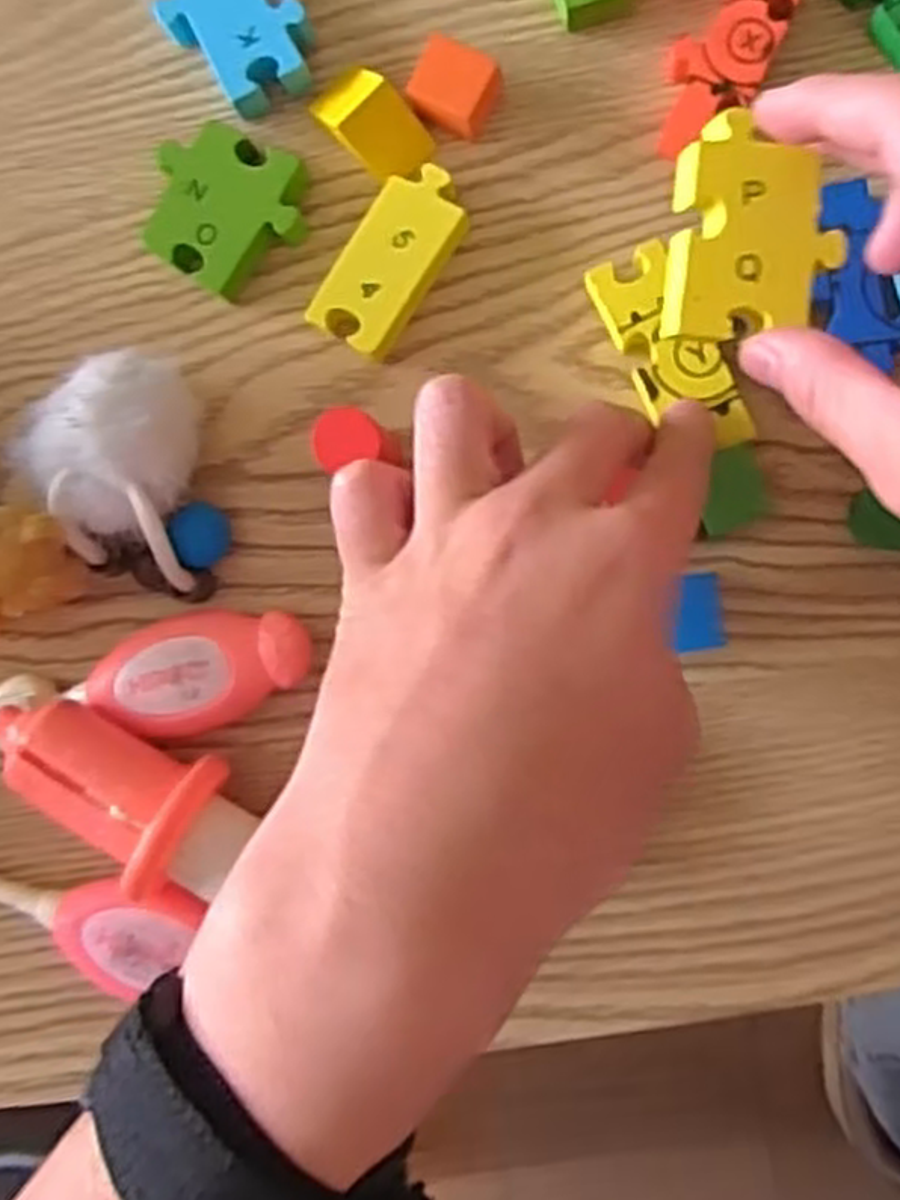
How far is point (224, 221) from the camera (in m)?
0.334
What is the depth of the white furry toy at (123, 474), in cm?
32.5
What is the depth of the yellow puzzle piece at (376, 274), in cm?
33.9
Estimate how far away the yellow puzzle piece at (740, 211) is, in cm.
28.2
